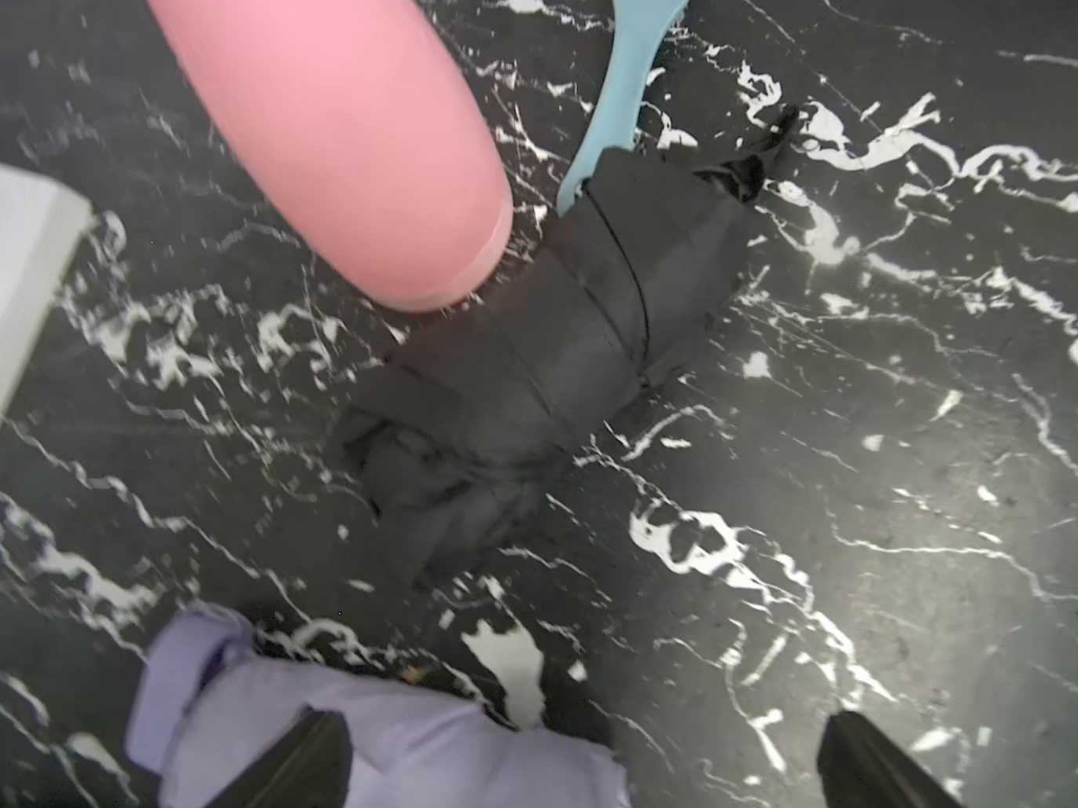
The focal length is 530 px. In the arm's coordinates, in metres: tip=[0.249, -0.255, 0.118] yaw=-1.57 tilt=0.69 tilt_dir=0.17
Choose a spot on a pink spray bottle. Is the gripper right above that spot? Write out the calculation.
Pink spray bottle: at (322, 71)
Where the gripper would land: (628, 647)
Gap right in the picture ≈ -0.066 m
Gap up in the picture ≈ 0.145 m
Picture right, in the arm's axes = (cos(yaw), sin(yaw)) = (cos(-1.57), sin(-1.57)) = (0.001, -1.000)
Picture up, in the arm's axes = (-sin(yaw), cos(yaw)) = (1.000, 0.001)
Move = gap right · picture right + gap up · picture up = -0.066 · (0.001, -1.000) + 0.145 · (1.000, 0.001) = (0.145, 0.066) m
Target = tip + move = (0.249, -0.255) + (0.145, 0.066) = (0.394, -0.189) m
Length of the move = √(0.145² + 0.066²) = 0.159 m
Lined up (within 0.02 m)? 0.159 ≥ 0.02, so no
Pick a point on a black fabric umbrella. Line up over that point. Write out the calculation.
Black fabric umbrella: at (464, 427)
Where the gripper would land: (628, 647)
Gap right in the picture ≈ -0.042 m
Gap up in the picture ≈ 0.066 m
Picture right, in the arm's axes = (cos(yaw), sin(yaw)) = (cos(-1.57), sin(-1.57)) = (0.001, -1.000)
Picture up, in the arm's axes = (-sin(yaw), cos(yaw)) = (1.000, 0.001)
Move = gap right · picture right + gap up · picture up = -0.042 · (0.001, -1.000) + 0.066 · (1.000, 0.001) = (0.066, 0.042) m
Target = tip + move = (0.249, -0.255) + (0.066, 0.042) = (0.315, -0.213) m
Length of the move = √(0.066² + 0.042²) = 0.078 m
Lined up to begin with (within 0.02 m)? 0.078 ≥ 0.02, so no
